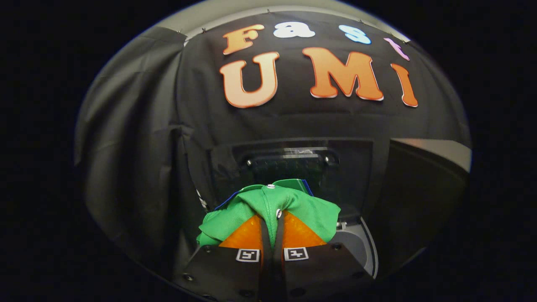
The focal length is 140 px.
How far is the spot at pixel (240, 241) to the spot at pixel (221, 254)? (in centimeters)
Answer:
2.5 centimeters.
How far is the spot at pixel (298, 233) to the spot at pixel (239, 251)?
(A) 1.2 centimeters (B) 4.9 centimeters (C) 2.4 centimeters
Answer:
(B) 4.9 centimeters
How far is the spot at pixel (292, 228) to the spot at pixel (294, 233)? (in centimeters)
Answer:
0.8 centimeters.
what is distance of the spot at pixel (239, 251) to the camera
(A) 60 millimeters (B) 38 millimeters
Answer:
(A) 60 millimeters
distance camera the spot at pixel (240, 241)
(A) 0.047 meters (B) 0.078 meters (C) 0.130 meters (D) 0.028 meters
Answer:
(B) 0.078 meters
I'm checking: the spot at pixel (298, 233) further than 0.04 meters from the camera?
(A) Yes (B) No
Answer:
(A) Yes
